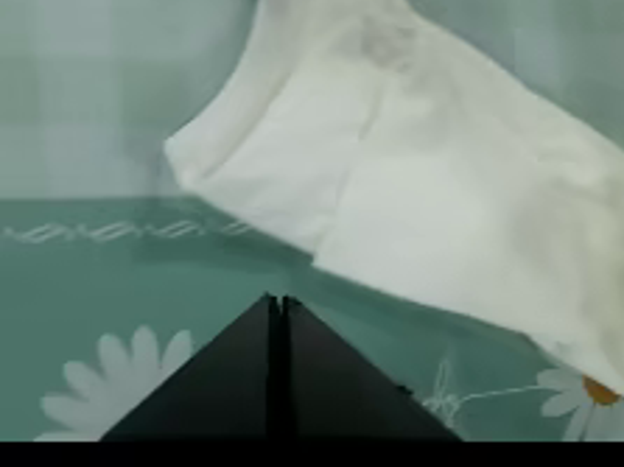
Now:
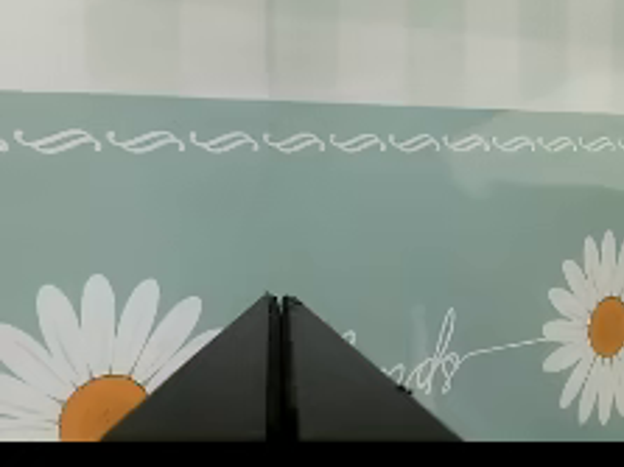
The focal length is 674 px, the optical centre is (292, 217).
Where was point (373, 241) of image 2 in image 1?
[373, 298]
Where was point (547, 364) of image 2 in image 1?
[545, 410]
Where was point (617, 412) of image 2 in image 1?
out of view
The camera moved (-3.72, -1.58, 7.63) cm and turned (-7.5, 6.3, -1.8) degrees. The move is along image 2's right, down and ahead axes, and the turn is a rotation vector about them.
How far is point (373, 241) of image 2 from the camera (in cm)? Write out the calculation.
Same point in image 1: (373, 298)
Lens distortion: small
Without the rotation = (373, 298) rotated by (7.5, -6.3, 1.8) degrees = (297, 210)
Parallax in x = 297 - 373 = -76 px
Pixels from centre = 297 - 292 = 5 px
Depth = (focal length × move right - pixels from centre × move ahead) / parallax = (674 × (-3.72) - 5 × 7.63) / (-76) = (-2507.28 - 38.15) / (-76) = -2545.43 / (-76) = 33.5 cm
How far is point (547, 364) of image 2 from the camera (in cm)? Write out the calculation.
Same point in image 1: (545, 410)
Lens distortion: small
Without the rotation = (545, 410) rotated by (7.5, -6.3, 1.8) degrees = (453, 319)
Parallax in x = 453 - 547 = -94 px
Pixels from centre = 453 - 292 = 161 px
Depth = (focal length × move right - pixels from centre × move ahead) / parallax = (674 × (-3.72) - 161 × 7.63) / (-94) = (-2507.28 - 1228.43) / (-94) = -3735.71 / (-94) = 39.7 cm
